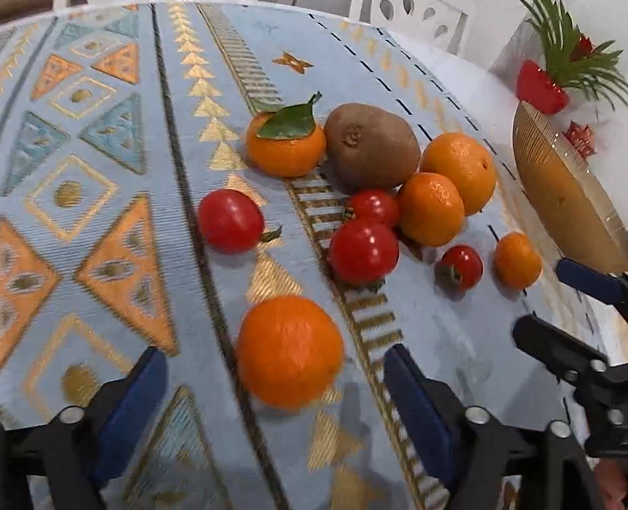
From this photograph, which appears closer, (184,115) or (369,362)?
(369,362)

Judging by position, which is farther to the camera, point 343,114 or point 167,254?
point 343,114

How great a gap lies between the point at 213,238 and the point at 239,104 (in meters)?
0.131

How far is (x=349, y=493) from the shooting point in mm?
114

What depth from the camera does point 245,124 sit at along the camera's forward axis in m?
0.206

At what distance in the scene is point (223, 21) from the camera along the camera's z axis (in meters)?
0.298

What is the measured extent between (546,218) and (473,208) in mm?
139

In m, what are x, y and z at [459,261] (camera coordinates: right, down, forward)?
(0.087, 0.003, 0.180)

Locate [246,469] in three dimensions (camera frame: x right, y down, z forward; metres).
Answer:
(-0.024, 0.085, 0.107)

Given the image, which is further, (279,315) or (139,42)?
(139,42)

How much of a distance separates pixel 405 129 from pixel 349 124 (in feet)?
0.111

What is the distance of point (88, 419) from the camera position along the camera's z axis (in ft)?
0.191

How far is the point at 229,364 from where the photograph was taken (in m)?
0.127

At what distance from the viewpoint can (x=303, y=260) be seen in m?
0.167

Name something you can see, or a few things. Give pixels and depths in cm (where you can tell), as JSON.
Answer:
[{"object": "leafed tangerine", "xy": [286, 145], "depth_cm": 16.6}, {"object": "lone orange", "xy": [290, 349], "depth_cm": 10.0}, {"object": "kiwi", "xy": [372, 146], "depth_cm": 17.1}, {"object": "plant", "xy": [543, 86]}, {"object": "patterned tablecloth", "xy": [74, 202], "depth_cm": 13.5}]

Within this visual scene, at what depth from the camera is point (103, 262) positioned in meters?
0.127

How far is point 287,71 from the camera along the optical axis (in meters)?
0.267

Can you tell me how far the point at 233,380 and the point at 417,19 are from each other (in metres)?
0.796
